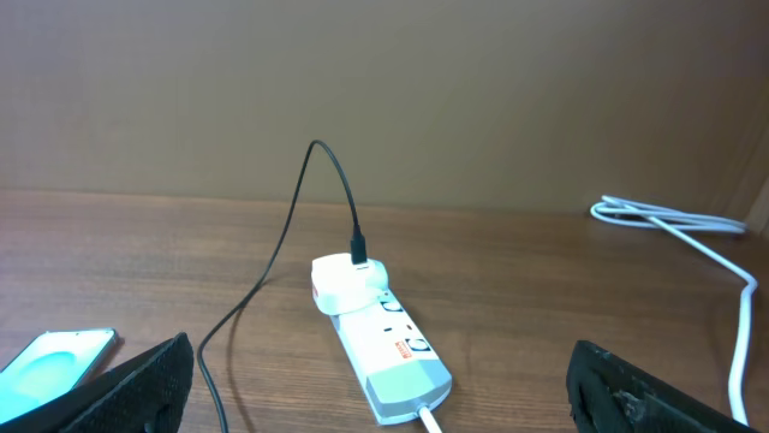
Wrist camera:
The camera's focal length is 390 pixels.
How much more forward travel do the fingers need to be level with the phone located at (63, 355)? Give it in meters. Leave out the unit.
0.169
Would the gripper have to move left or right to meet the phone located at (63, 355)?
left
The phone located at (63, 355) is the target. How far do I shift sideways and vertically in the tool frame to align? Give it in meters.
0.265 to the left, 0.168 down
